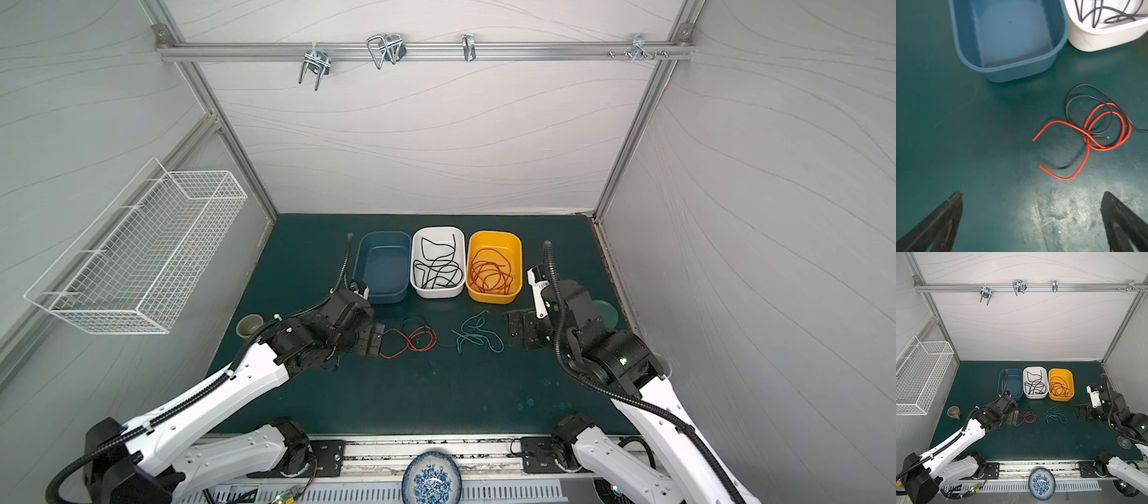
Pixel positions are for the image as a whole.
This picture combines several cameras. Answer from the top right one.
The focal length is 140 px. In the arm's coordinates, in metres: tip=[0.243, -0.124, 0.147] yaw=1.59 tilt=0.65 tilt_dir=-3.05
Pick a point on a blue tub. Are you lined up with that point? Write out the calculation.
Blue tub: pixel (1017, 74)
Spot straight below the gripper: (1033, 171)
Offset right in the image ≈ -0.024 m
Offset up in the image ≈ 0.144 m
Image right, in the arm's axes = (cos(yaw), sin(yaw)) = (cos(1.59), sin(1.59)) = (-0.019, 1.000)
Image up, in the arm's axes = (-sin(yaw), cos(yaw)) = (-1.000, -0.019)
Move = offset right × image right + offset up × image up = -0.024 × (-0.019, 1.000) + 0.144 × (-1.000, -0.019) = (-0.144, -0.027) m
Goal = tip + move = (0.243, -0.124) + (-0.144, -0.027) = (0.099, -0.151) m
Length of the move = √((-0.144)² + (-0.027)²) = 0.147 m
Lined up (within 0.02 m)? 0.147 ≥ 0.02, so no
